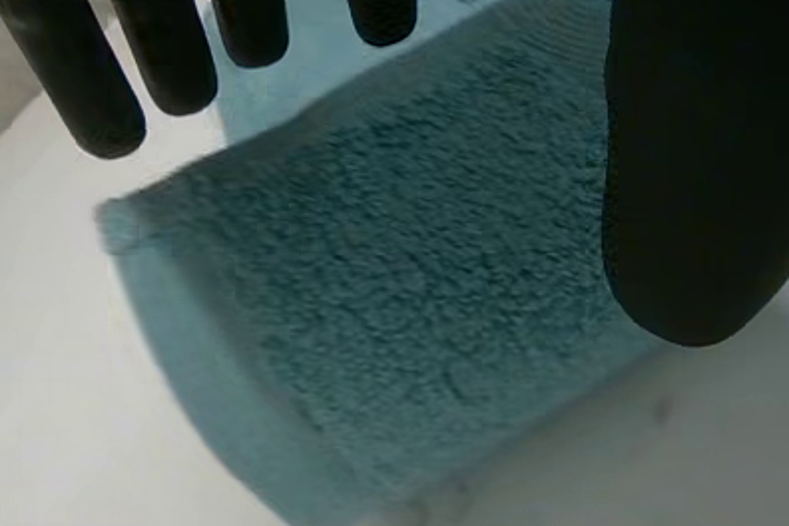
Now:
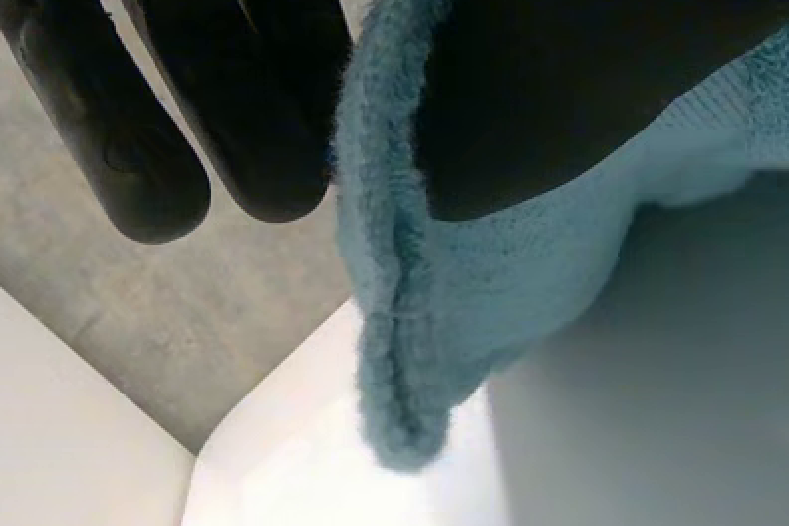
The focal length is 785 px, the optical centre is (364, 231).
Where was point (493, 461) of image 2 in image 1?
[103, 247]
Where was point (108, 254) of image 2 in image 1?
out of view
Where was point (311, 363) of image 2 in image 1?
out of view
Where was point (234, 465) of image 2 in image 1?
out of view
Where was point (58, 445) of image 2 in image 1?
out of view
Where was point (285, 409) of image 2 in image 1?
out of view
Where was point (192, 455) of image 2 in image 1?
out of view
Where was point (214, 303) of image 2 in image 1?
out of view
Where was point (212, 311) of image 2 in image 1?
out of view
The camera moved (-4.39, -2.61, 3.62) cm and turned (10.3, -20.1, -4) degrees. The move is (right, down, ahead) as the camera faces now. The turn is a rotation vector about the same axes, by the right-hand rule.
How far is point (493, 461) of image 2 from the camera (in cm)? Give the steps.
Same point in image 1: (103, 247)
Lens distortion: small
Corrected for the turn = (103, 247) rotated by (-10.3, 20.1, 4) degrees = (381, 379)
Disparity in x = 381 - 493 = -112 px
Pixels from centre = 381 - 364 = 17 px
Depth = (focal length × move right - pixels from centre × move ahead) / disparity = (785 × (-4.39) - 17 × 3.62) / (-112) = (-3446.15 - 61.54) / (-112) = -3507.69 / (-112) = 31.3 cm
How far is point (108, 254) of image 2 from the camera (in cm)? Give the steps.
Same point in image 1: out of view, so can't triangulate
Depth by eye ≈ 62.9 cm
